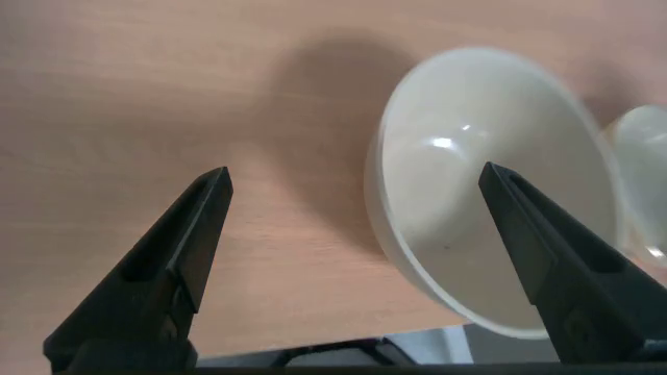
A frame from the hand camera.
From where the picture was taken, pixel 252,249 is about 7.1 inches away.
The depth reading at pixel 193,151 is 7.0 inches.
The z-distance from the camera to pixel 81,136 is 6.4 inches.
